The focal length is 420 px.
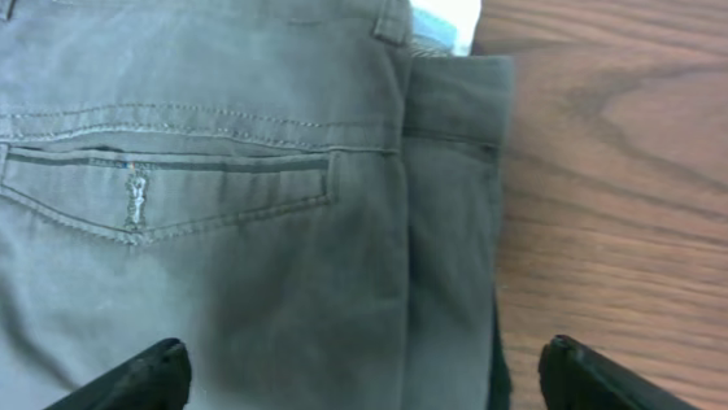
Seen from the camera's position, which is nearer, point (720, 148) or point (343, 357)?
point (343, 357)

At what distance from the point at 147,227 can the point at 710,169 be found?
24.5 cm

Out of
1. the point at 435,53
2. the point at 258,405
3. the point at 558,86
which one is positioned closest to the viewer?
the point at 258,405

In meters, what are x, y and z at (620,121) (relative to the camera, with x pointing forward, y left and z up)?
(0.202, -0.124, 0.040)

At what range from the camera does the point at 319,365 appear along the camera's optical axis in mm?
134

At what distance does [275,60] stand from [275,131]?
3.0cm

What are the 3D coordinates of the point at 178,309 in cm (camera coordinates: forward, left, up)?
(14.2, 6.3, -3.5)

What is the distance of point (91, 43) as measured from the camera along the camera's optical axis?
0.167m

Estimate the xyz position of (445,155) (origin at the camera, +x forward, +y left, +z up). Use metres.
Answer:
(0.162, -0.031, 0.019)

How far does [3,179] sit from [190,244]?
0.259 ft

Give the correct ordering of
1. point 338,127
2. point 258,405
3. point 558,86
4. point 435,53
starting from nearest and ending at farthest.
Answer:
point 258,405, point 338,127, point 435,53, point 558,86

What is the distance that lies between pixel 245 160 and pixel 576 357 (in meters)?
0.120

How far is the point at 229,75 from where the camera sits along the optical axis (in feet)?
0.532

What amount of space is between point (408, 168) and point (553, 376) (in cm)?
9.0

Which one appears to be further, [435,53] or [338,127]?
[435,53]

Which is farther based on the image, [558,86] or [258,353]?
[558,86]

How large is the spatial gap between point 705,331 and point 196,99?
0.751 ft

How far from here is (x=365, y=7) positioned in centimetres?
17.2

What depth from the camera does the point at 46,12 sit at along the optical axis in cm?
17.0

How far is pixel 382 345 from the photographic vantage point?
136 millimetres

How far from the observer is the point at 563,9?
219 mm

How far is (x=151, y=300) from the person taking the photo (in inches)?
5.65

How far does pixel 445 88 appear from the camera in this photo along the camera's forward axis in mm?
171
